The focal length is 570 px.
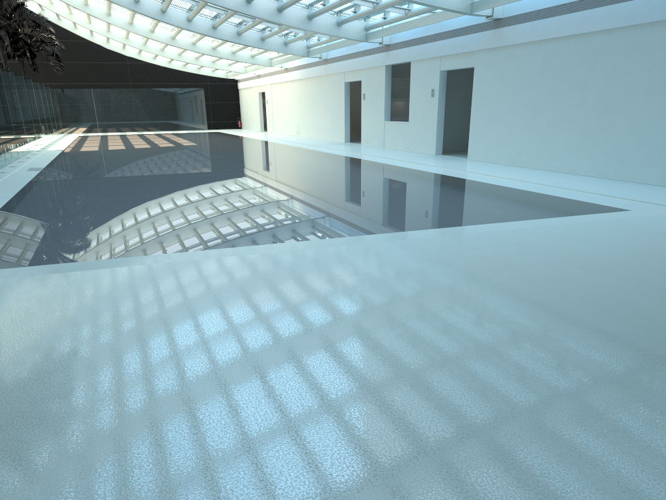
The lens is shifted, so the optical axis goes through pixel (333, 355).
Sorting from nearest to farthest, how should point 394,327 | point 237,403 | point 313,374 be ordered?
point 237,403 → point 313,374 → point 394,327

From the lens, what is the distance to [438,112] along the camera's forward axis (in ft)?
54.1

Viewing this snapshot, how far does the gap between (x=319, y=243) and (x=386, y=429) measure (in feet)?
13.4

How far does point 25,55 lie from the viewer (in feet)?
106

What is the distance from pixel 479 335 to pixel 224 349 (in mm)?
1636

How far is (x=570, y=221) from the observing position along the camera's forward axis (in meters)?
7.35

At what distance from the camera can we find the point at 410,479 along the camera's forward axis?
228 centimetres

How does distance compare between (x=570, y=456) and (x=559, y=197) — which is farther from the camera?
(x=559, y=197)

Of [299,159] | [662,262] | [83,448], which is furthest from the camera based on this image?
[299,159]

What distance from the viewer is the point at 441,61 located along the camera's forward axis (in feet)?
52.1

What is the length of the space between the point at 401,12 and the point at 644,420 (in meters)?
16.0

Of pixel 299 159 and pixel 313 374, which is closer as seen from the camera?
pixel 313 374

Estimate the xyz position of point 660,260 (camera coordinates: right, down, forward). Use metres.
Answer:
(3.09, -0.89, 5.35)

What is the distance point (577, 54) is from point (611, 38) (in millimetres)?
859

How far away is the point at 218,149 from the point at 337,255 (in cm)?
1779

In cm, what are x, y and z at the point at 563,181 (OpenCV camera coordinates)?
(442, -334, 1088)

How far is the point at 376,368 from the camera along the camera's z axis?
3240 mm

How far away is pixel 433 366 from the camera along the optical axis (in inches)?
128

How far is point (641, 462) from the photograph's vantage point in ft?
7.74

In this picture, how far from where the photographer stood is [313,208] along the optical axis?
8655 millimetres

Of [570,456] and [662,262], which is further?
[662,262]

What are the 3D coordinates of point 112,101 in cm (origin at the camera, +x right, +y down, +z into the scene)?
(-1427, -1643, 3665)

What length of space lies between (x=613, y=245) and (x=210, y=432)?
5047 millimetres
